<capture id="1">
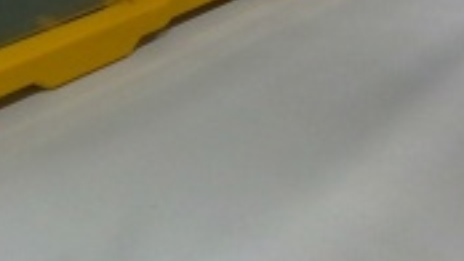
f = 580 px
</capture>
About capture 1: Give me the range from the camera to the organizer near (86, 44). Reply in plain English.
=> Relative to the camera, the organizer near (86, 44) sits at a depth of 28.1 cm.
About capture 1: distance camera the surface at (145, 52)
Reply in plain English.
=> The camera sees the surface at (145, 52) at a depth of 30.9 cm.
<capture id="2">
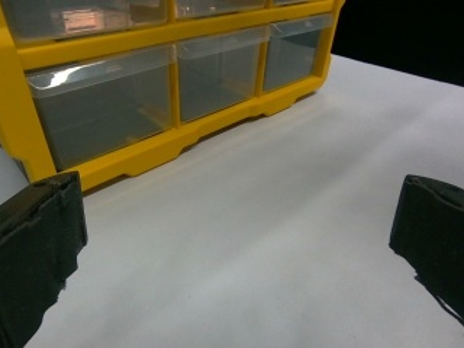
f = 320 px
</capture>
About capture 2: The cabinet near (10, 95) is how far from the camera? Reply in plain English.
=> The cabinet near (10, 95) sits 17.9 cm from the camera.
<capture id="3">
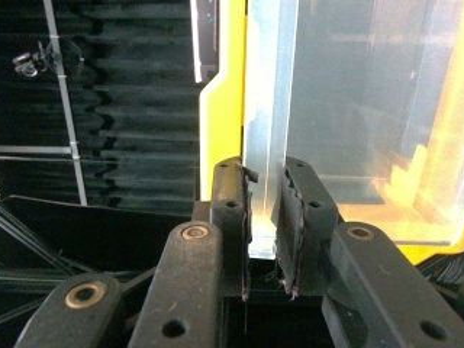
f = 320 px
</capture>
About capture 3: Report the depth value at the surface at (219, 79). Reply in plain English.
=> The distance between the camera and the surface at (219, 79) comes out to 12.2 cm.
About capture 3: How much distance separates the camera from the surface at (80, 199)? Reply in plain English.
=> Relative to the camera, the surface at (80, 199) sits at a depth of 218.2 cm.
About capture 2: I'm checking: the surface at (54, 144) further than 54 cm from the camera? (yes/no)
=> no
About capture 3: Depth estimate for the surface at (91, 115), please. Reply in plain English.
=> The distance between the lens and the surface at (91, 115) is 198.8 cm.
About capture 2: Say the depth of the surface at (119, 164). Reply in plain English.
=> Relative to the camera, the surface at (119, 164) sits at a depth of 26.2 cm.
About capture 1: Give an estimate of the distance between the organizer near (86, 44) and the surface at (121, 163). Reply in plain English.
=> The direct distance between the organizer near (86, 44) and the surface at (121, 163) works out to 7.1 cm.
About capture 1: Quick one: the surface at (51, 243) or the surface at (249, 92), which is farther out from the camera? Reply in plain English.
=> Depth comparison of the surface at (249, 92) and the surface at (51, 243): the farther is the surface at (249, 92).
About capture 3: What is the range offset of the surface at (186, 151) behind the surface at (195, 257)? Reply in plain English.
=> The camera's distance to the surface at (186, 151) is greater than its distance to the surface at (195, 257) by 195.7 cm.
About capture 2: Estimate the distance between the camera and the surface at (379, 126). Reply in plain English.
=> In camera coordinates, the surface at (379, 126) has a depth of 39.1 cm.
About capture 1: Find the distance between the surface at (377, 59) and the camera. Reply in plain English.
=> Seen from the camera, the surface at (377, 59) lies at a depth of 32.2 cm.
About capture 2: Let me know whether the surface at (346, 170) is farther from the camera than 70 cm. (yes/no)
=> no
